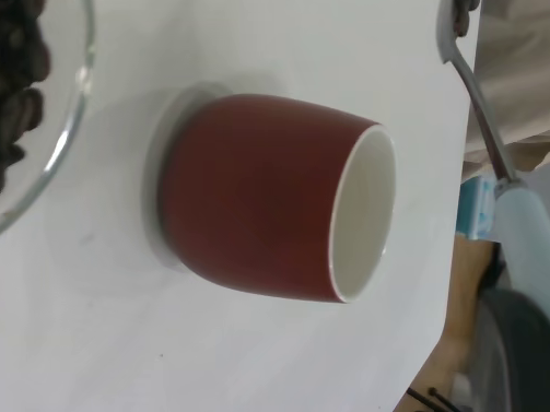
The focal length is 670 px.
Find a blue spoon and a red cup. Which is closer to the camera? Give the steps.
Blue spoon: pixel (536, 256), depth ≈ 12.0 cm
Red cup: pixel (254, 200), depth ≈ 27.8 cm
Comparison: 12.0 < 27.8
Closer: blue spoon
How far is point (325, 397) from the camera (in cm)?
55.6
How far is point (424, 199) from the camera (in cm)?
73.0
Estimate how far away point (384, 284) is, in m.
0.652
